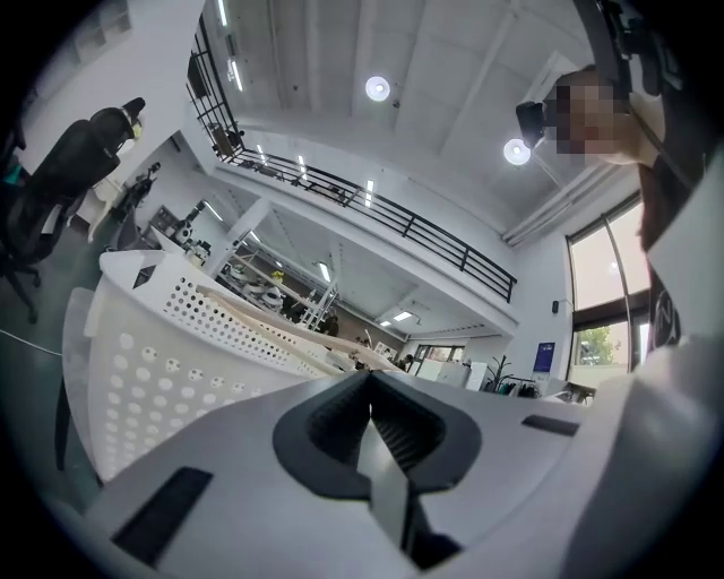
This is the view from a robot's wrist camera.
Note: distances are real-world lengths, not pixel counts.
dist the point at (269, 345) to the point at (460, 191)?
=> 4.93 metres
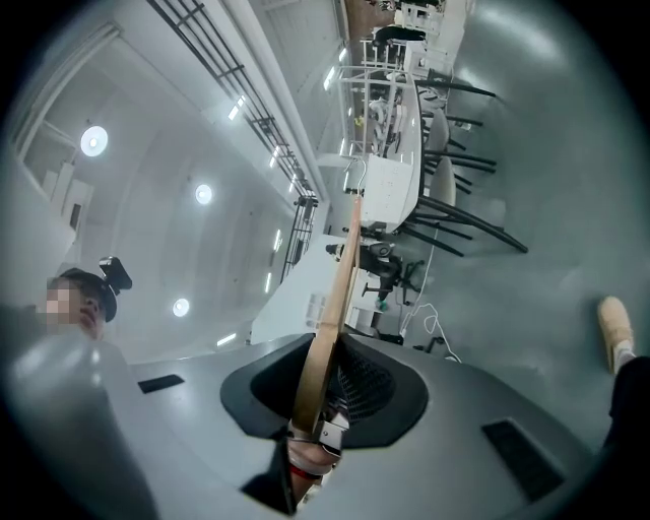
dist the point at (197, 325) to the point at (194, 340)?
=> 0.59 metres
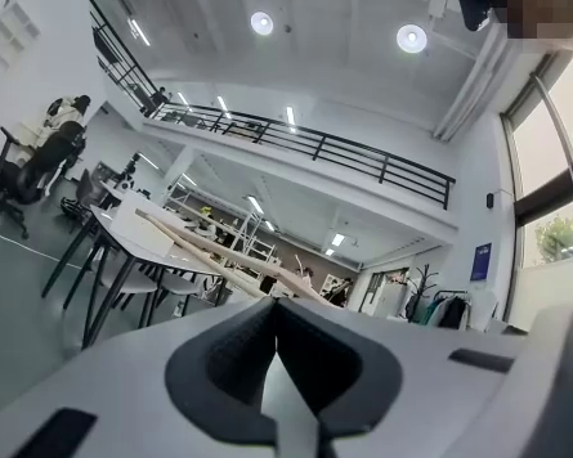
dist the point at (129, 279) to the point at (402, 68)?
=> 5.76 metres
